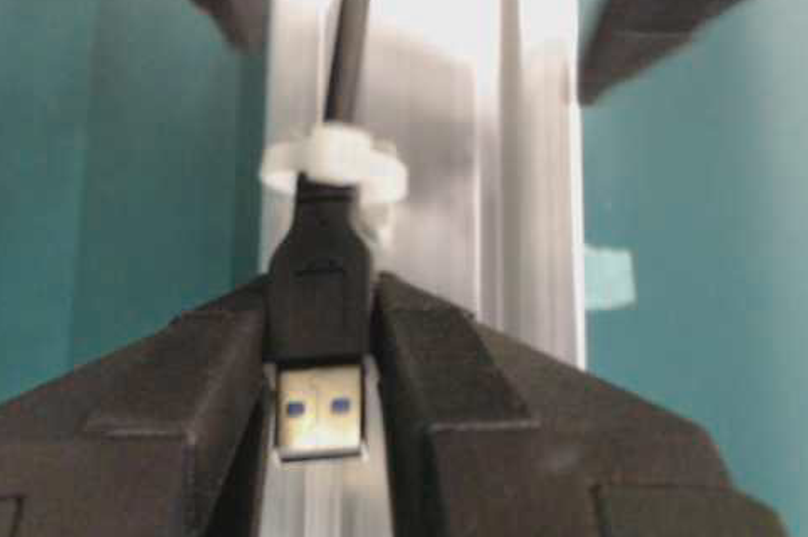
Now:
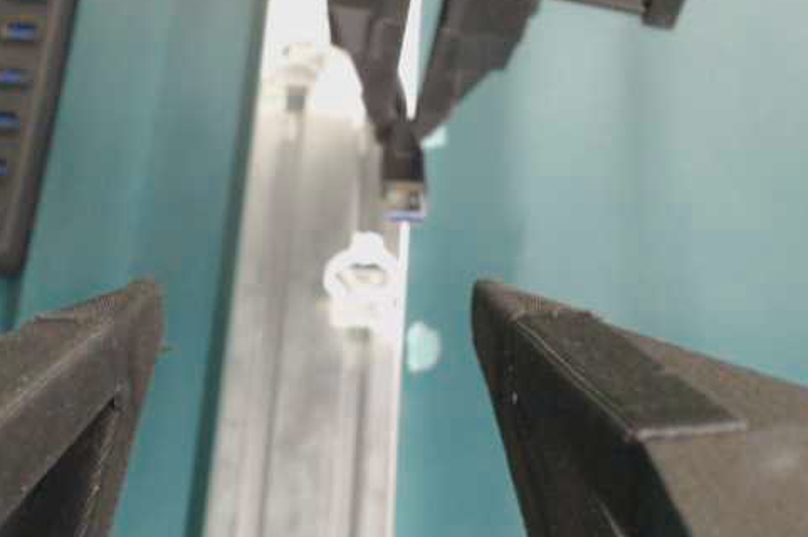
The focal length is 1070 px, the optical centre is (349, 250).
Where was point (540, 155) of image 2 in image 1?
out of view
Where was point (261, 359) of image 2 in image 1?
out of view
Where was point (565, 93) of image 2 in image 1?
out of view
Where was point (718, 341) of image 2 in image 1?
out of view
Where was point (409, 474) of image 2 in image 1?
out of view
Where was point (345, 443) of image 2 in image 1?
out of view
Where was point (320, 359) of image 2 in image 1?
out of view
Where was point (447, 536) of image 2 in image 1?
out of view
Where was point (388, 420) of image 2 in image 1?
out of view
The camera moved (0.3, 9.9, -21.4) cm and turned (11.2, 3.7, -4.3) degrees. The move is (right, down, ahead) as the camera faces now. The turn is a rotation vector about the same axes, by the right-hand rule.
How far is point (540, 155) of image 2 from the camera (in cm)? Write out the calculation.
In image 1: out of view, so can't triangulate
Estimated depth: about 42.8 cm
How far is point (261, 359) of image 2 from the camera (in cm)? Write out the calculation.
In image 1: out of view, so can't triangulate
Estimated depth: about 36.0 cm
